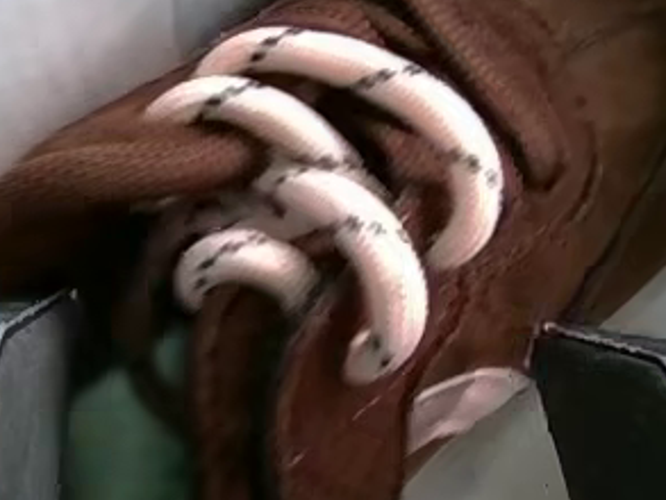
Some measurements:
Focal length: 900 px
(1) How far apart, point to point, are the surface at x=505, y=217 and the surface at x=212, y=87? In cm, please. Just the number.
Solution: 3.8
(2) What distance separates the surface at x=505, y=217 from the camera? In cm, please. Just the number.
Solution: 11.1
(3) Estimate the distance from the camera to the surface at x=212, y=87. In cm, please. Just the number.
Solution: 10.2
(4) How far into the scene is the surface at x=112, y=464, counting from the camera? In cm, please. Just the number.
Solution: 10.1
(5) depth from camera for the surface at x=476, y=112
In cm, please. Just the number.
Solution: 11.1
